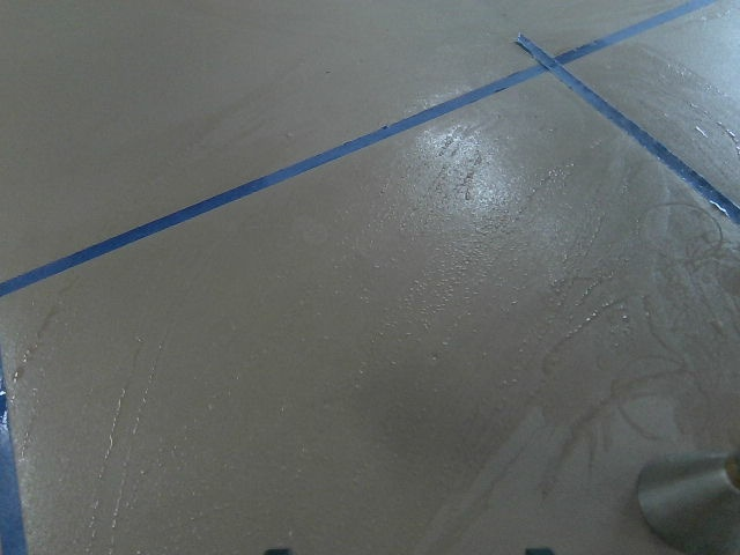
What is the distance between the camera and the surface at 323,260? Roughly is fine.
I'd say 12 in.
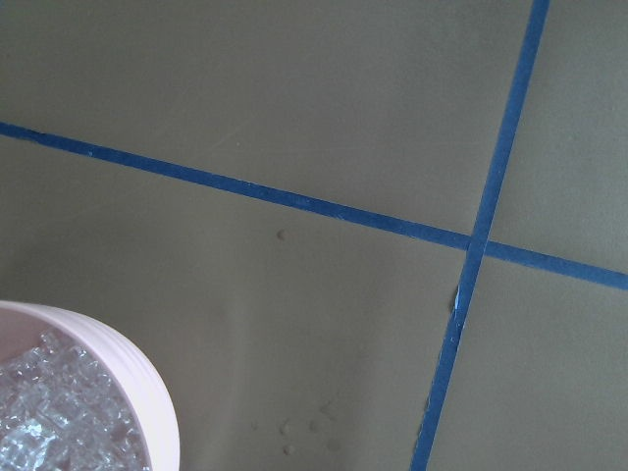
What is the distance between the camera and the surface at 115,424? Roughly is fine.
I'd say 11 in.
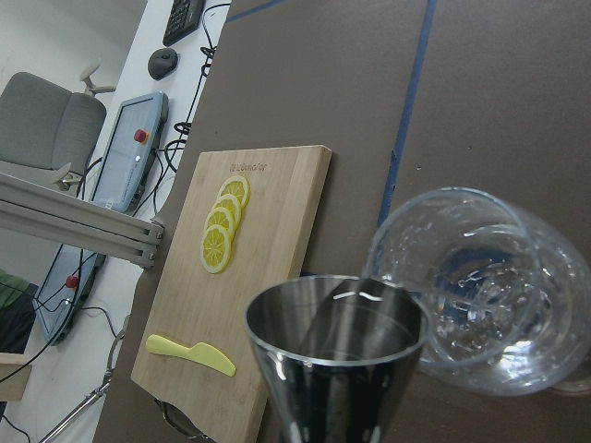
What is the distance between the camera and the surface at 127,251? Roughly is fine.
I'd say 24 in.
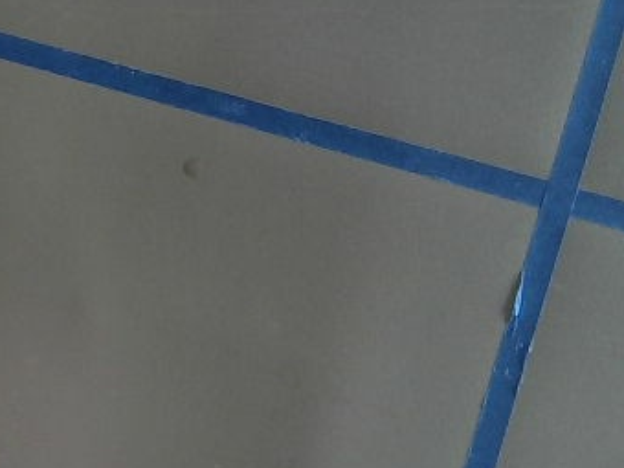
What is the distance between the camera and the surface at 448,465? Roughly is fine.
I'd say 13 in.
